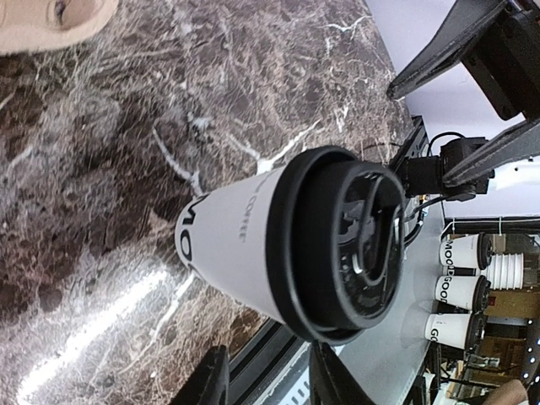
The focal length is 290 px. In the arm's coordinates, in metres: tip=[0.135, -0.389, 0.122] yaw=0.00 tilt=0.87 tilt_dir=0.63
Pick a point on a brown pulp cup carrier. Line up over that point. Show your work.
Brown pulp cup carrier: at (79, 14)
Spot straight below the gripper: (151, 294)
Gap right in the image: about -0.066 m
Gap up in the image: about 0.165 m
Image right, in the arm's axes = (cos(yaw), sin(yaw)) = (cos(0.00), sin(0.00)) = (1.000, 0.000)
Image up, in the arm's axes = (-sin(yaw), cos(yaw)) = (0.000, 1.000)
Move = gap right * image right + gap up * image up = -0.066 * (1.000, 0.000) + 0.165 * (0.000, 1.000) = (-0.066, 0.165) m
Target = tip + move = (0.135, -0.389) + (-0.066, 0.165) = (0.069, -0.224) m
Distance to move = sqrt((-0.066)^2 + 0.165^2) = 0.178 m
Already lined up (within 0.02 m)? 0.178 >= 0.02, so no
